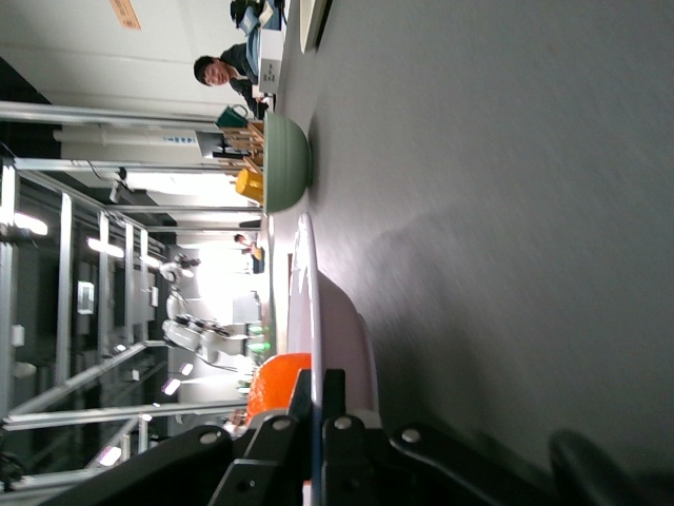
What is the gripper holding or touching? The rim of a pale pinkish bowl.
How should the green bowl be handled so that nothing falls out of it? Keep it upright and move it slowly.
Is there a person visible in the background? Yes, a person with dark hair is sitting in the background.
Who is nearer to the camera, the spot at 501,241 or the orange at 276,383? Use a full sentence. The spot at 501,241 and the orange at 276,383 differ in depth, and the closer of them is the spot at 501,241.
